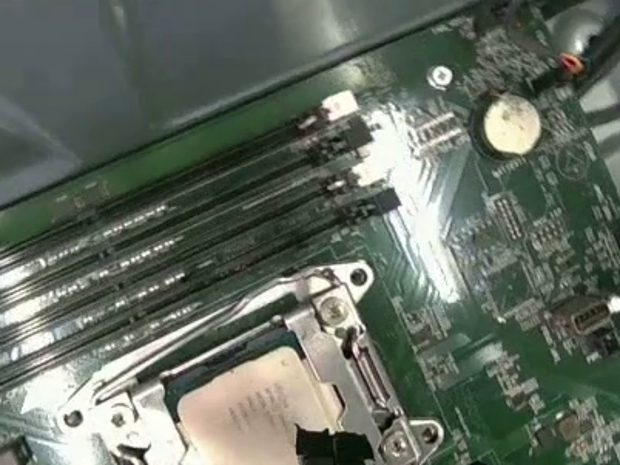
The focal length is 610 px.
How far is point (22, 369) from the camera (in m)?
0.18
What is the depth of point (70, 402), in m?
0.18
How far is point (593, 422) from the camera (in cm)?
20.9
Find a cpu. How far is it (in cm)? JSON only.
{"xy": [320, 441], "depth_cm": 15.2}
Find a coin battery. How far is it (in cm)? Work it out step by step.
Position in the image: (511, 122)
Edge pixels: (484, 151), (532, 103)
Apparent span = √((532 − 484)² + (151 − 103)²) = 68 px
True span ≈ 2.3 cm
Depth = focal length × true span / apparent span = 610 × 2.3 / 68 = 20.6 cm
